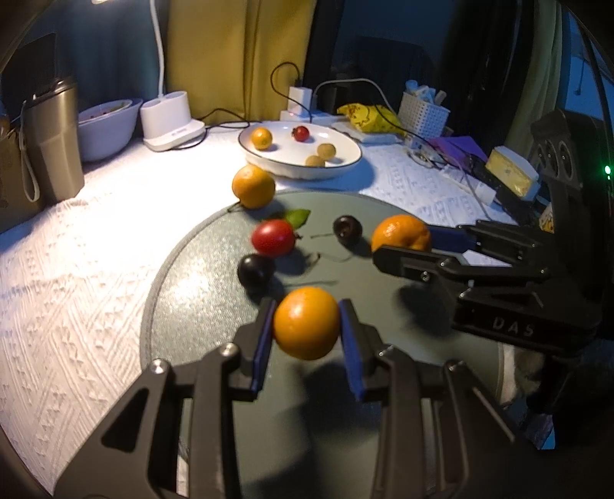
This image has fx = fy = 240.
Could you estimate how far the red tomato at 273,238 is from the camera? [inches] 6.9 in from the camera.
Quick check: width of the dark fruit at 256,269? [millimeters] roughly 24 mm
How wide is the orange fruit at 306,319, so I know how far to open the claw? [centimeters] I'd say 3.1 cm.
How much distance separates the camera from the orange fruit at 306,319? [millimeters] Roughly 100 mm.
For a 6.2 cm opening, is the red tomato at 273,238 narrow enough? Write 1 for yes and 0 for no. 1
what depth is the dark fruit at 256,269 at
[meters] It's 0.155 m away.
